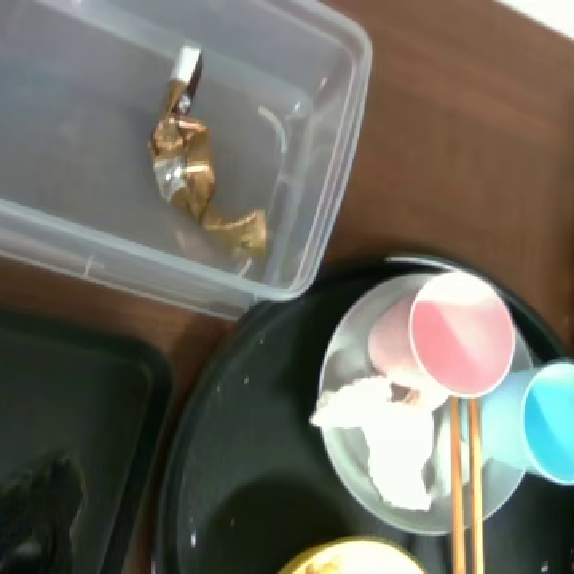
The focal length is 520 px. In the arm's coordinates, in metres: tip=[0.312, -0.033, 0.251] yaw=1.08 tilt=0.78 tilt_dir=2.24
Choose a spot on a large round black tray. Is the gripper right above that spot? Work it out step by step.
Large round black tray: at (259, 503)
Going straight down, the gripper lands at: (188, 431)
Error right in the image ≈ 0.050 m
Error up in the image ≈ -0.046 m
Image right, in the arm's axes = (cos(yaw), sin(yaw)) = (cos(1.08), sin(1.08)) = (0.471, 0.882)
Image up, in the arm's axes = (-sin(yaw), cos(yaw)) = (-0.882, 0.471)
Move = error right × image right + error up × image up = 0.050 × (0.471, 0.882) + (-0.046) × (-0.882, 0.471) = (0.064, 0.022) m
Target = tip + move = (0.312, -0.033) + (0.064, 0.022) = (0.376, -0.011) m
Distance to move = √(0.064² + 0.022²) = 0.068 m
Lined up (within 0.02 m)? 0.068 ≥ 0.02, so no
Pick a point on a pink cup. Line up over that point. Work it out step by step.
Pink cup: at (442, 335)
Going straight down, the gripper lands at: (188, 431)
Error right in the image ≈ 0.146 m
Error up in the image ≈ 0.061 m
Image right, in the arm's axes = (cos(yaw), sin(yaw)) = (cos(1.08), sin(1.08)) = (0.471, 0.882)
Image up, in the arm's axes = (-sin(yaw), cos(yaw)) = (-0.882, 0.471)
Move = error right × image right + error up × image up = 0.146 × (0.471, 0.882) + 0.061 × (-0.882, 0.471) = (0.015, 0.158) m
Target = tip + move = (0.312, -0.033) + (0.015, 0.158) = (0.327, 0.125) m
Distance to move = √(0.015² + 0.158²) = 0.159 m
Lined up already (within 0.02 m)? 0.159 ≥ 0.02, so no
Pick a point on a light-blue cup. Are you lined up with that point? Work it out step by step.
Light-blue cup: at (546, 413)
Going straight down, the gripper lands at: (188, 431)
Error right in the image ≈ 0.243 m
Error up in the image ≈ 0.013 m
Image right, in the arm's axes = (cos(yaw), sin(yaw)) = (cos(1.08), sin(1.08)) = (0.471, 0.882)
Image up, in the arm's axes = (-sin(yaw), cos(yaw)) = (-0.882, 0.471)
Move = error right × image right + error up × image up = 0.243 × (0.471, 0.882) + 0.013 × (-0.882, 0.471) = (0.103, 0.220) m
Target = tip + move = (0.312, -0.033) + (0.103, 0.220) = (0.415, 0.187) m
Distance to move = √(0.103² + 0.220²) = 0.243 m
Lined up (within 0.02 m)? 0.243 ≥ 0.02, so no
